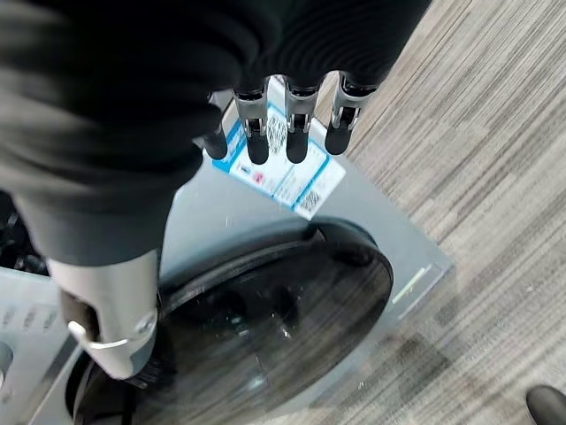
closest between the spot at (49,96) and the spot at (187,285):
The spot at (49,96)
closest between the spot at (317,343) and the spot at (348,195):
The spot at (348,195)
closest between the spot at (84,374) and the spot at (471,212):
The spot at (84,374)
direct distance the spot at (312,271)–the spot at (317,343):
7.5 inches
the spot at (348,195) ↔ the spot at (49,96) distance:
10.7 inches
